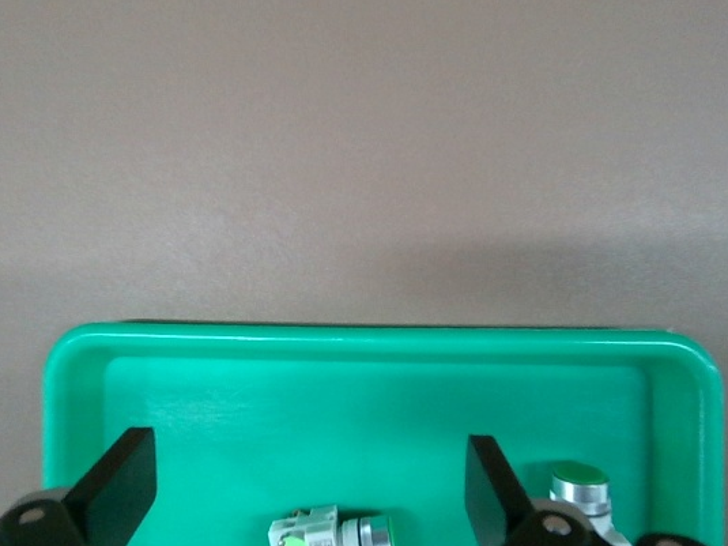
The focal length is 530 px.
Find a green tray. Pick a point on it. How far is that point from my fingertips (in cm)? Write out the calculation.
Where the fingertips would meet: at (311, 464), depth ~ 16.4 cm
Green tray: at (278, 421), depth ~ 28.6 cm
Forward = object depth - fingertip depth = 28.6 - 16.4 = 12.2 cm
Right of the fingertips ~ -2.6 cm
Down from the fingertips ~ 2.3 cm
Total distance = sqrt(forward**2 + right**2 + down**2) = sqrt(12.2**2 + (-2.6)**2 + 2.3**2) = 12.7 cm
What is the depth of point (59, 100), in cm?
29.5
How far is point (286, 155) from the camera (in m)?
0.287
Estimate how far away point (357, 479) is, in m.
0.283
